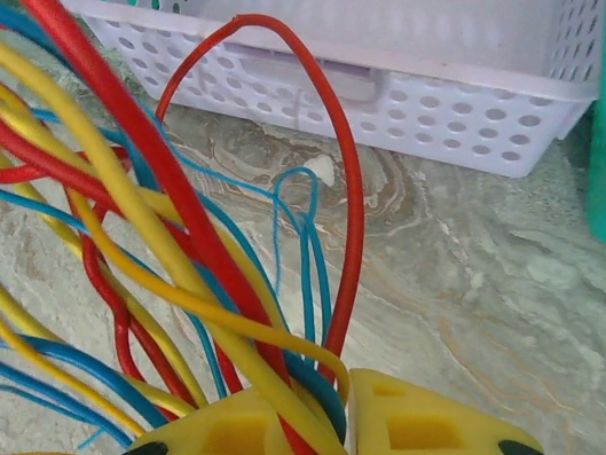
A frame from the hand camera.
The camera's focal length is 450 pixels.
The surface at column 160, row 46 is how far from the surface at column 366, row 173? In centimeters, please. I get 12.6 cm.
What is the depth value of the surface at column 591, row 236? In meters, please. About 0.219 m.
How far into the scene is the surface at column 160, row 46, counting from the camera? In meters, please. About 0.230 m from the camera.
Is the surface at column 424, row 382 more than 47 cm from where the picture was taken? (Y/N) N
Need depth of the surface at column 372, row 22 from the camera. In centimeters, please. Somewhere near 29.7 cm.
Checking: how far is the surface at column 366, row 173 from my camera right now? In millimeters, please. 251 mm from the camera.
